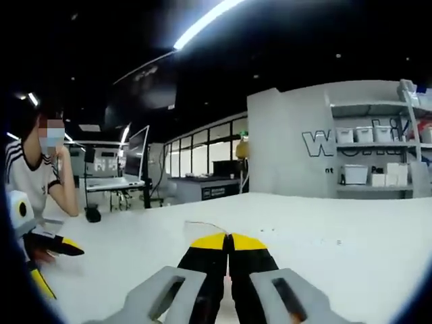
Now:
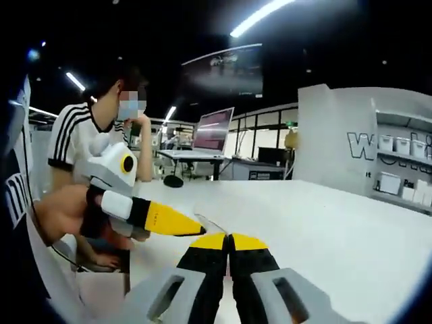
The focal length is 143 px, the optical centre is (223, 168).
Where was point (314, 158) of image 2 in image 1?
[270, 165]
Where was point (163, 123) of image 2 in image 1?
[117, 146]
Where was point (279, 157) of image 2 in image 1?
[233, 169]
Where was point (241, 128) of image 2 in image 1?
[194, 144]
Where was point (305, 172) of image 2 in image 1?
[261, 180]
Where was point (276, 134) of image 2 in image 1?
[229, 146]
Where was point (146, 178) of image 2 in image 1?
[72, 213]
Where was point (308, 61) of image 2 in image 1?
[255, 65]
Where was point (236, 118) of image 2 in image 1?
[188, 135]
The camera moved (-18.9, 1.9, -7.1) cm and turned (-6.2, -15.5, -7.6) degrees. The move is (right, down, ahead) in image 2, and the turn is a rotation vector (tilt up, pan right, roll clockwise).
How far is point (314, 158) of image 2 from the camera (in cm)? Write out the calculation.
In image 1: (270, 165)
Lens distortion: too large to triangulate
Depth ≈ 235.7 cm
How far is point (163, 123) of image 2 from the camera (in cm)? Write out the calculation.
In image 1: (117, 146)
Lens distortion: too large to triangulate
Depth ≈ 523.9 cm
